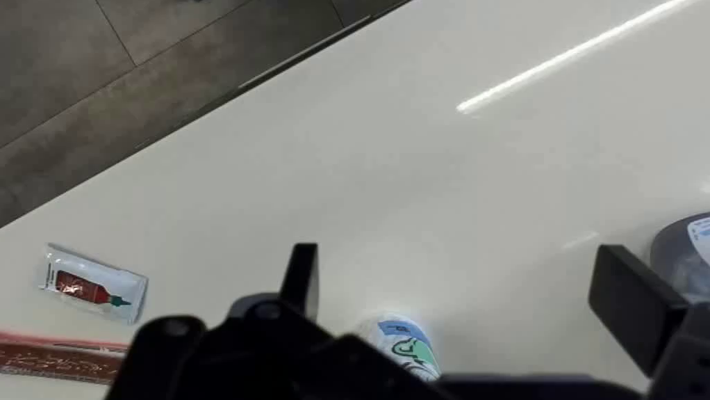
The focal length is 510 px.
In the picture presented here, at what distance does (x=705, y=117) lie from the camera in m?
0.297

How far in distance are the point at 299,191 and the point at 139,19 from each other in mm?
1039

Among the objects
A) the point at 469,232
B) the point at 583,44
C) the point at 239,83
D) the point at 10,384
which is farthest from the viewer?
the point at 239,83

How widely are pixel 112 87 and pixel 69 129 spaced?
0.157 m

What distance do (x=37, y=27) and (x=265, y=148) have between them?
116.0 cm

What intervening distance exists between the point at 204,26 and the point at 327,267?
99.0 cm

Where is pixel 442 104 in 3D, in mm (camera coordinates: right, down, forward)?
(52, -57, 305)

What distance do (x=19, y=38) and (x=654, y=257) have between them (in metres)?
1.371

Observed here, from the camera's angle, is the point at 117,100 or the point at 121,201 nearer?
the point at 121,201

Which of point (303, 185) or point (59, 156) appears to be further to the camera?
point (59, 156)

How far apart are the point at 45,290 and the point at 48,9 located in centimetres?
107.3

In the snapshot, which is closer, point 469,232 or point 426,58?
point 426,58

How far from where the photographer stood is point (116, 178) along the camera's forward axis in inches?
13.01

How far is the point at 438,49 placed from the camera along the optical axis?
297 millimetres

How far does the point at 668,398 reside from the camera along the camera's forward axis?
78mm

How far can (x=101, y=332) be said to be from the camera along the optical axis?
36.1 centimetres

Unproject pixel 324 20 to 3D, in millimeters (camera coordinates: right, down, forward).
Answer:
(-69, -399, 1148)

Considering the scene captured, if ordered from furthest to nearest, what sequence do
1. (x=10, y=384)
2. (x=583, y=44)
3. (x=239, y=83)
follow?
(x=239, y=83) > (x=10, y=384) > (x=583, y=44)

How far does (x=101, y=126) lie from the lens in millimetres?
1243

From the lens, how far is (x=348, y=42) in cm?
29.9

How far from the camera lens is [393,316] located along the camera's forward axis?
0.342m

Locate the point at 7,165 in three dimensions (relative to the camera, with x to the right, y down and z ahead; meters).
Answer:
(-0.869, -0.085, 1.287)

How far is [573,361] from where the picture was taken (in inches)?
13.52
